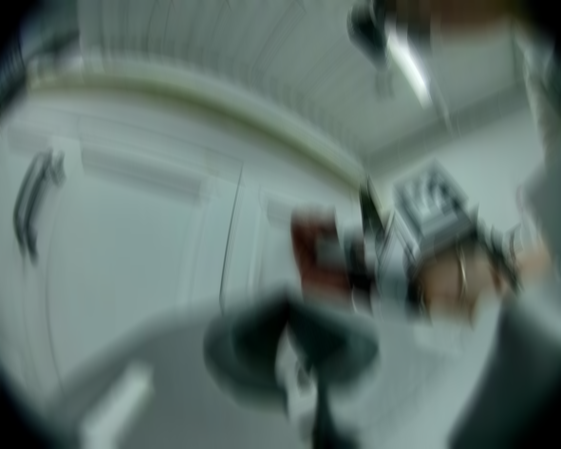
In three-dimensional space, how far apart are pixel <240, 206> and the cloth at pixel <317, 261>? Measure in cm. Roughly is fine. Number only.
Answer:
13
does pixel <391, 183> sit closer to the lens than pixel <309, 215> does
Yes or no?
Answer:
No
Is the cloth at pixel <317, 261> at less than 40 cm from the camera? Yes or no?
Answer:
Yes
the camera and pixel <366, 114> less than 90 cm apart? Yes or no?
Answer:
No
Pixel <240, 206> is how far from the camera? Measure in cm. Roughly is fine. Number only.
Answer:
20
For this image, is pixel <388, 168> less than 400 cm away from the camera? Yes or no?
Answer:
Yes
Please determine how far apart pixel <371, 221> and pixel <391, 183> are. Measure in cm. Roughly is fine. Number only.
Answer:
119
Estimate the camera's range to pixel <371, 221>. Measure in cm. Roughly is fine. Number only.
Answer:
167
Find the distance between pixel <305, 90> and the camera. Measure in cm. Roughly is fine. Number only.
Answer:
157
